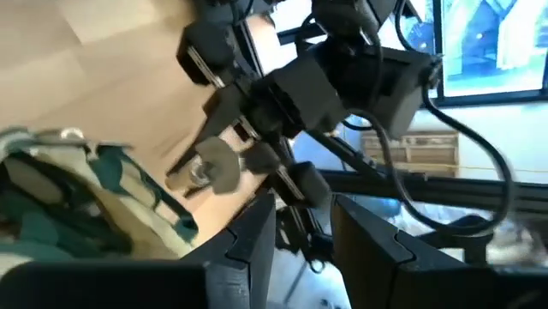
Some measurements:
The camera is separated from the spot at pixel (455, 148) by 291 cm.
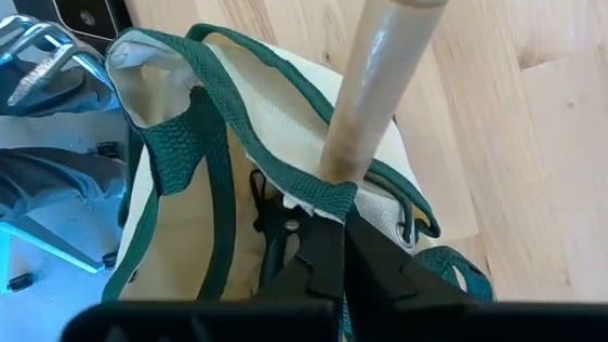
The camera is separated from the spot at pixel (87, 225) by 119 cm.
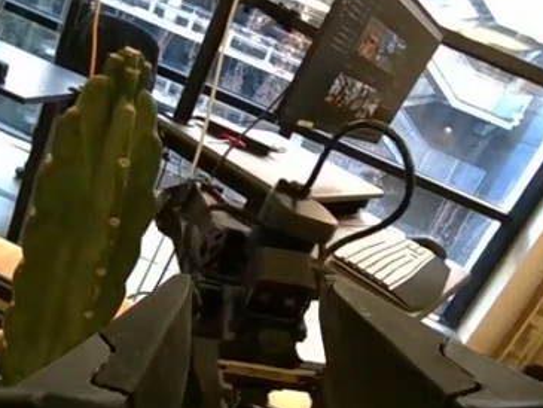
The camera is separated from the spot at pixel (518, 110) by 313 cm.
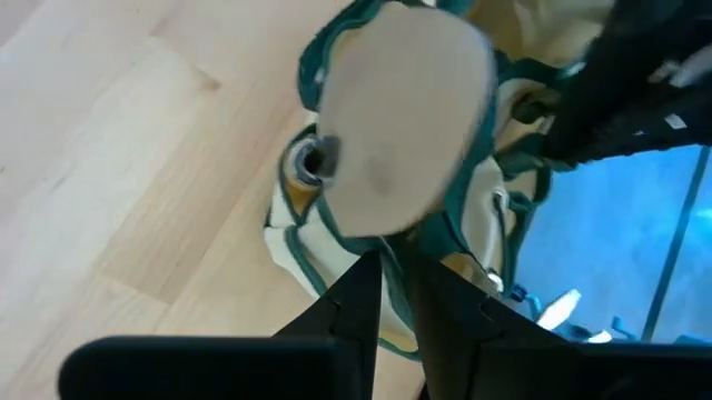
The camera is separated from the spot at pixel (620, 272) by 161 cm.
